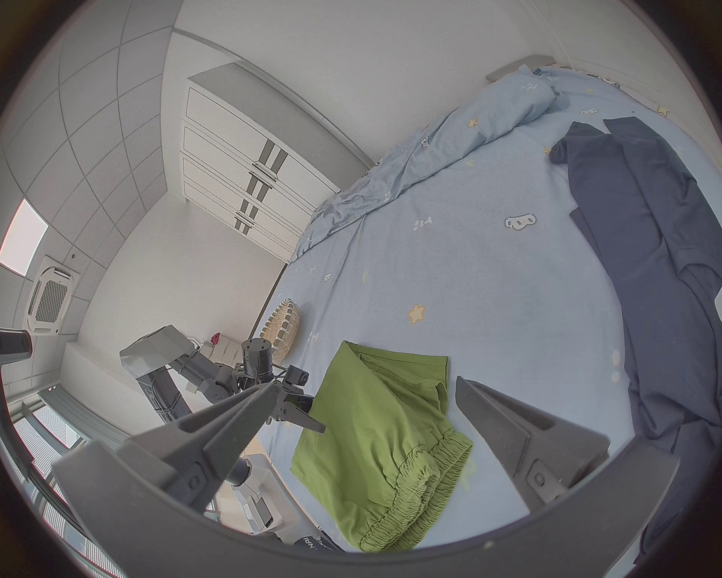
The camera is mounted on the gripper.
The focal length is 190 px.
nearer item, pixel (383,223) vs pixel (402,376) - pixel (402,376)
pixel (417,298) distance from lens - 35 cm
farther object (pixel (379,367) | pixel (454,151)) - pixel (454,151)
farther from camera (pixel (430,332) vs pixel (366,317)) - pixel (366,317)
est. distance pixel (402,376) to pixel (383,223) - 48 cm
